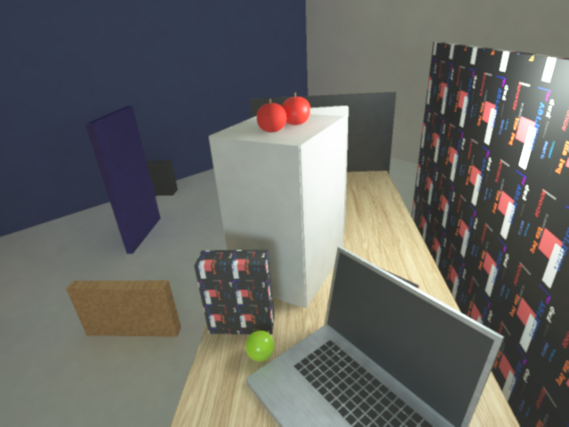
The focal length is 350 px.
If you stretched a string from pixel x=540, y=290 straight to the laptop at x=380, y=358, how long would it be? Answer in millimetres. approximately 417 millimeters
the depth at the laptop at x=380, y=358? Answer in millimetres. approximately 740 millimeters
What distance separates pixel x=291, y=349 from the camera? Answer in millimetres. approximately 807 millimeters
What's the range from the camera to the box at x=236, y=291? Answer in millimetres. approximately 805 millimeters
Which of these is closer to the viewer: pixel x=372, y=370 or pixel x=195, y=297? pixel x=372, y=370
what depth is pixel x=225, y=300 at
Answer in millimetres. approximately 820 millimeters
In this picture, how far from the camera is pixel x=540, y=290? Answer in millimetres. approximately 813 millimeters
